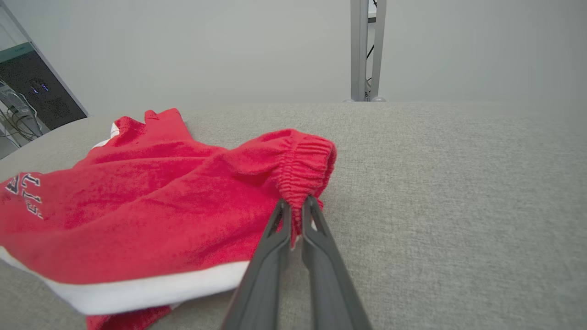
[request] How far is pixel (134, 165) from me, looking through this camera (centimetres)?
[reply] ~15.1 cm.
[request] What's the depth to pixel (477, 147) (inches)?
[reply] ~7.3 in.
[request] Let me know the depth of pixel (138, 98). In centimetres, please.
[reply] ~72.9 cm.
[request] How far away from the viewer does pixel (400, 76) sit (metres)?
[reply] ~0.510 m.
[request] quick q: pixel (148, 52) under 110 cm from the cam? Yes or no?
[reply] Yes.
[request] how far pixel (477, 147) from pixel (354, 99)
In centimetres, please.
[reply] ~42.3 cm.
